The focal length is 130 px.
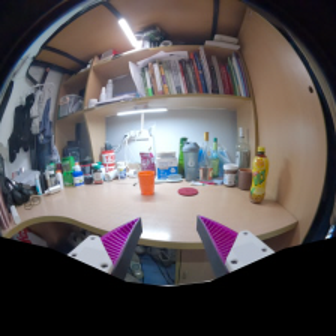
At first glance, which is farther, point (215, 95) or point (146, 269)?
point (146, 269)

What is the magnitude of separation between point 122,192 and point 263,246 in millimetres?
591

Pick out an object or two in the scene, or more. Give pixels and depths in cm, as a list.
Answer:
- desk [165, 213]: 39.5 cm
- orange cup [146, 182]: 54.1 cm

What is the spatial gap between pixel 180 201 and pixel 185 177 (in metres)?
0.347

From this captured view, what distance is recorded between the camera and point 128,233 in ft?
0.372

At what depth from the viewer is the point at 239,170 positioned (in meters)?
0.601

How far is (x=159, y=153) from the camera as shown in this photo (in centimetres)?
79.8

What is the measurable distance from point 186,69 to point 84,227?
33.74 inches

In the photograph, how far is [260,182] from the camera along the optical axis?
38.3 cm

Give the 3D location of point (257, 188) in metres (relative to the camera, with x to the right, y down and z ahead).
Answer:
(0.321, 0.076, 0.392)

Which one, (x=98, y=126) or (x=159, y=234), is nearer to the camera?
(x=159, y=234)

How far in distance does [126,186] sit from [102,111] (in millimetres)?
510

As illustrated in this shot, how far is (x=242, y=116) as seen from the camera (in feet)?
2.266

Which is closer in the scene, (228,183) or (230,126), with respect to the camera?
(228,183)

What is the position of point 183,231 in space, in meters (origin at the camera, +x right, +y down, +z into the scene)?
(0.037, 0.161, 0.299)

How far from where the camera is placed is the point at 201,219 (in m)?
0.132

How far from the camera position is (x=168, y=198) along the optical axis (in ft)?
1.680

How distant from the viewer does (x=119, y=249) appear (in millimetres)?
83
